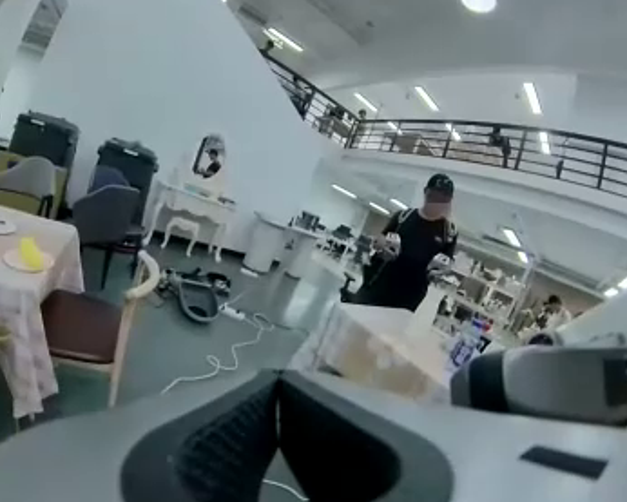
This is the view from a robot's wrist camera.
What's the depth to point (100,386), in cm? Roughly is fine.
About 100 centimeters

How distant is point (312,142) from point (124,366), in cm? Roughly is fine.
About 382 centimeters

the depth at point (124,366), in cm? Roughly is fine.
About 115 centimeters

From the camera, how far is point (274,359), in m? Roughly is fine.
About 1.89 meters

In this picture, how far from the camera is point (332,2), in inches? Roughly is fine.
About 191 inches

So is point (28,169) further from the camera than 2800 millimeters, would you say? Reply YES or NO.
NO

